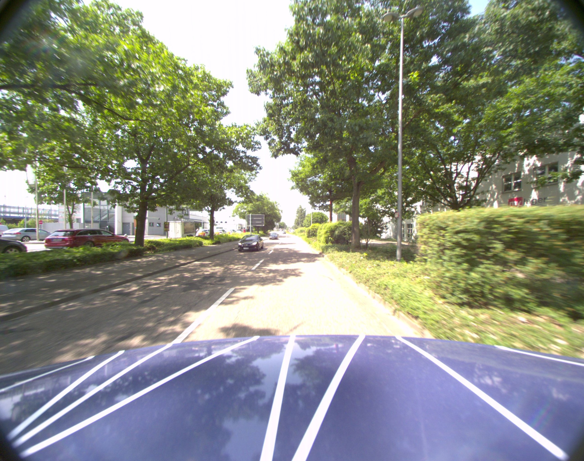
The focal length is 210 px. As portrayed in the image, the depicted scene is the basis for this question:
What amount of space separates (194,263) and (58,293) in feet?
18.3

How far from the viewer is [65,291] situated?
5.63 m

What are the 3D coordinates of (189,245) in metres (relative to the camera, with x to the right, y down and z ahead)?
(-8.38, 1.03, 16.56)

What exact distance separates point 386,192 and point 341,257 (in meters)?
30.1

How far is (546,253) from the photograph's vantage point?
95.7 inches

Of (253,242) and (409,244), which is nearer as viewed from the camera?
(409,244)

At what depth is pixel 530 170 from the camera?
69.8ft

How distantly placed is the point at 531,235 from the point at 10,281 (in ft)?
39.7

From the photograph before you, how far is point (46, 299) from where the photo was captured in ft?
16.3

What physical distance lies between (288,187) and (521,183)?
25.1m

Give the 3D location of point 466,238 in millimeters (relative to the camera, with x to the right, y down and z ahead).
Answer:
(2369, 77, 2803)

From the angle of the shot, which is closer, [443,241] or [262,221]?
[443,241]

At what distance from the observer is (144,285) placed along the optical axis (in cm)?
682

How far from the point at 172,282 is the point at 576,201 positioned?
3102cm

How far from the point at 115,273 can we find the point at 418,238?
10153 mm

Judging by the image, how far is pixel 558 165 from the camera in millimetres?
18958

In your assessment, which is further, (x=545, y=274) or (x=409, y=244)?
(x=409, y=244)

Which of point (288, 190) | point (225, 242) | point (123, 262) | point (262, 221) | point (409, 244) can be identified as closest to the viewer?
point (409, 244)

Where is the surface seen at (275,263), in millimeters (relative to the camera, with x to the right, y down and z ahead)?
(-909, 1616, 10756)

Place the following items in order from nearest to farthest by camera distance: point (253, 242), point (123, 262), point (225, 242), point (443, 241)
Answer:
point (443, 241), point (123, 262), point (253, 242), point (225, 242)

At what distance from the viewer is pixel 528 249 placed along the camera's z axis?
259cm

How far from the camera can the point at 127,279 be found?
7049mm

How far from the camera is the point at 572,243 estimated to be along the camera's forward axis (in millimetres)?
2573
